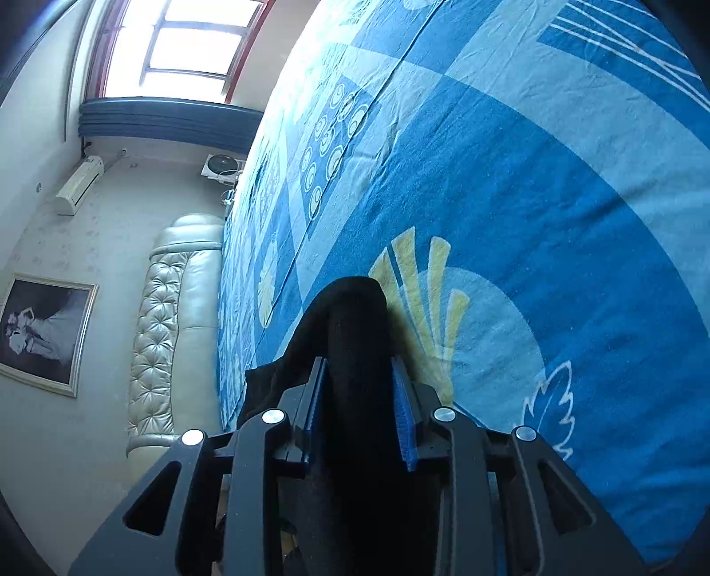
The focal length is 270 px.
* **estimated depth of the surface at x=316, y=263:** 25.1 cm
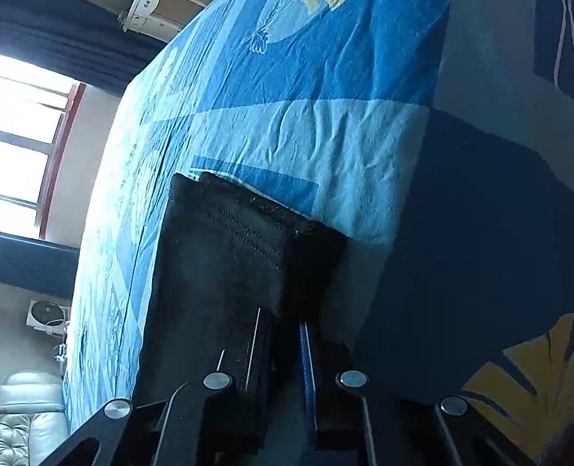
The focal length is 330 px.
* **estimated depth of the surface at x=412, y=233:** 10.8 cm
